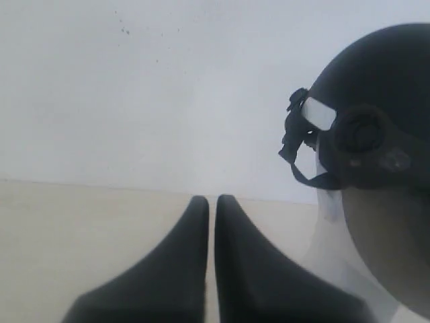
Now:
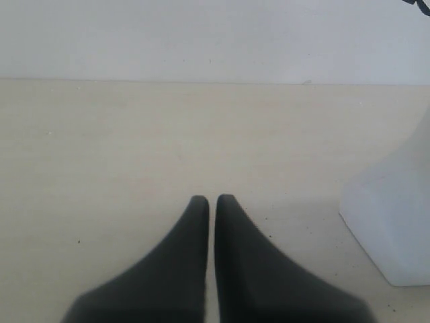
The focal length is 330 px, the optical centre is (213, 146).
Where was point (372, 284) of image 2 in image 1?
out of view
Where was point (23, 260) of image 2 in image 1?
out of view
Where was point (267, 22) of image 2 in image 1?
[190, 142]
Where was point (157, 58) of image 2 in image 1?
[81, 164]
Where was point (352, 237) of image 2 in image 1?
out of view
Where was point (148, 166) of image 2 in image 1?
[52, 284]
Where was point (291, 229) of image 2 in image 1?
out of view
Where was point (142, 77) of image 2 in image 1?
[63, 180]
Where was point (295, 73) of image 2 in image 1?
[213, 187]
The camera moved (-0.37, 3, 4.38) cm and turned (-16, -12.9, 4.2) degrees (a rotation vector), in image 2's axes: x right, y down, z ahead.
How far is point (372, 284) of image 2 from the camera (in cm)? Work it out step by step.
In image 1: out of view, so can't triangulate
Depth by eye ~ 32.4 cm
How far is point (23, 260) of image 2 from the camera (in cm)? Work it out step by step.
In image 1: out of view, so can't triangulate
Depth by eye ~ 31.2 cm
